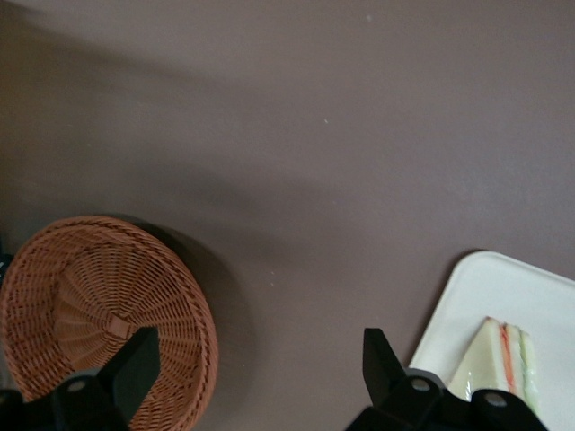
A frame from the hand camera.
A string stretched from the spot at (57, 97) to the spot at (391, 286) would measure 0.474 metres.
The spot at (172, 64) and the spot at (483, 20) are 0.338 metres apart.
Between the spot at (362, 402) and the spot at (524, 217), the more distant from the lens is the spot at (362, 402).
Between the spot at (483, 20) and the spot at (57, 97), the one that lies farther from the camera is the spot at (57, 97).
